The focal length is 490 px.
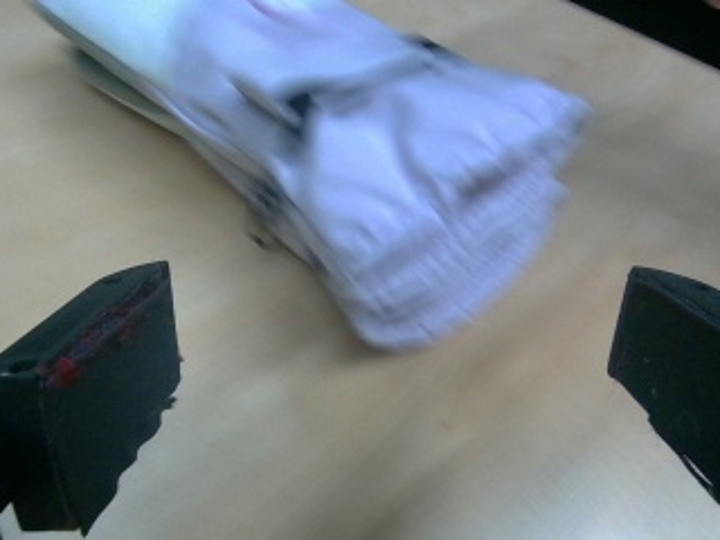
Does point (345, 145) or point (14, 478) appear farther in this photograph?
point (345, 145)

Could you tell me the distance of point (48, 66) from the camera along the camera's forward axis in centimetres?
26.3

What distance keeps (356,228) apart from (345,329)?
0.048 meters

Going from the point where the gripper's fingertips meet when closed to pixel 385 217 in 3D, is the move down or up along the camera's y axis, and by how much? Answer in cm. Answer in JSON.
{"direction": "up", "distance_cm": 2.3}

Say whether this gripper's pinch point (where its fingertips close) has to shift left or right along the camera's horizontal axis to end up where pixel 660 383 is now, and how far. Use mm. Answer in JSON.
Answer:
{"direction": "right", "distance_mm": 44}

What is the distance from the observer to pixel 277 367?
0.540 ft

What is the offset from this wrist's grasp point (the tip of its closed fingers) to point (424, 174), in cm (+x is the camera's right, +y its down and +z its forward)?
(1.2, -3.7, 3.6)

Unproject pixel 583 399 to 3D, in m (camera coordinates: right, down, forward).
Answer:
(0.078, 0.045, 0.172)

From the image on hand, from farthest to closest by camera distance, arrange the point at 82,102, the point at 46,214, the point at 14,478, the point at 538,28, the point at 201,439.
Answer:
the point at 538,28, the point at 82,102, the point at 46,214, the point at 201,439, the point at 14,478

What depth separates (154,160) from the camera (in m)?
0.224

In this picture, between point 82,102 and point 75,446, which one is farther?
point 82,102

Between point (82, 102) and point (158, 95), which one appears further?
point (82, 102)

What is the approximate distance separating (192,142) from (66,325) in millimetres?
176

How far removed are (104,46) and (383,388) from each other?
0.195 m

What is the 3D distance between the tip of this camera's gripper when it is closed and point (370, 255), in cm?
3.2

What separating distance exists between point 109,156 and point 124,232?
0.052m

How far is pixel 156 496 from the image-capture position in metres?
0.134

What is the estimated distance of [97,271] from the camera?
0.180 meters

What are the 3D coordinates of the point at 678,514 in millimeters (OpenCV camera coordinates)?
(97, 75, 150)

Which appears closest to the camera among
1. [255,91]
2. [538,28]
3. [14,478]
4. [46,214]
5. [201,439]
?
[14,478]

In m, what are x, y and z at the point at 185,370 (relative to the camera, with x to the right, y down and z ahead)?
(-0.057, 0.033, 0.159)

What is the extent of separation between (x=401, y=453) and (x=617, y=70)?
1.072 feet

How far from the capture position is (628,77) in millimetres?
343

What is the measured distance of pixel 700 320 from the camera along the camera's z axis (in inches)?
2.93

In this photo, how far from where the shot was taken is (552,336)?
0.617 ft

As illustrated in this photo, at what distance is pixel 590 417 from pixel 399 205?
99 millimetres

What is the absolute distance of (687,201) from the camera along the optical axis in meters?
0.256
